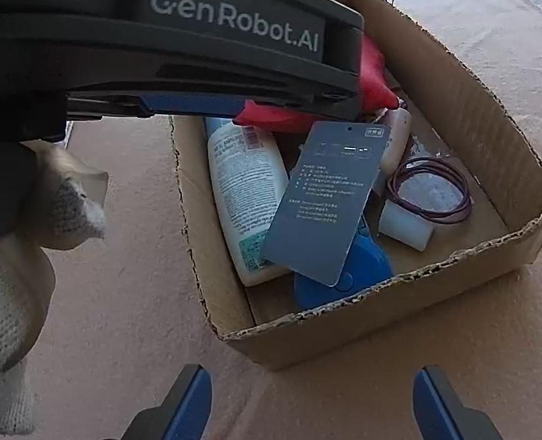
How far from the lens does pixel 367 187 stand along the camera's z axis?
19.9 cm

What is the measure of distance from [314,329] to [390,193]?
100 millimetres

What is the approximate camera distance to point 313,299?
7.72 inches

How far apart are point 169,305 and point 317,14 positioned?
212mm

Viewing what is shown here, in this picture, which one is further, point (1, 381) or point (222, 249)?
point (222, 249)

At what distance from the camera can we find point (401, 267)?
8.28 inches

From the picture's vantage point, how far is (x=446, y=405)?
0.270ft

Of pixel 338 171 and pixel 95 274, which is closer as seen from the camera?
pixel 338 171

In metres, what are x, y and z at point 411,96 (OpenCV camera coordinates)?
(0.100, -0.093, 0.274)

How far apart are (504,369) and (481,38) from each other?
289 mm

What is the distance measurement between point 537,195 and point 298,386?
155 millimetres

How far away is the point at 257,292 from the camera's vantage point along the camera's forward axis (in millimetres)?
228

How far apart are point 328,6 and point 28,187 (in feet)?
0.25

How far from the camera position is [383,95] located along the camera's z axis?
22.1 centimetres

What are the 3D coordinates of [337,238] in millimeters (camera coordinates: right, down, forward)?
(32, 9, 194)

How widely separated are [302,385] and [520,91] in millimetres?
266

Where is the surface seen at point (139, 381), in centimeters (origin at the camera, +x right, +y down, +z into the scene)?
(-8.4, 9.8, 22.8)

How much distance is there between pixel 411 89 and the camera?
0.887 feet

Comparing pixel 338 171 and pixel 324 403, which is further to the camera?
pixel 338 171

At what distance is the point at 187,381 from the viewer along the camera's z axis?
9.9 centimetres

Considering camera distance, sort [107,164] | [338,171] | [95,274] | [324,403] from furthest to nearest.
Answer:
[107,164], [95,274], [338,171], [324,403]

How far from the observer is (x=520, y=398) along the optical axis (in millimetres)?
157

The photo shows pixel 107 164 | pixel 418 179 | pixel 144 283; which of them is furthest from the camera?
pixel 107 164
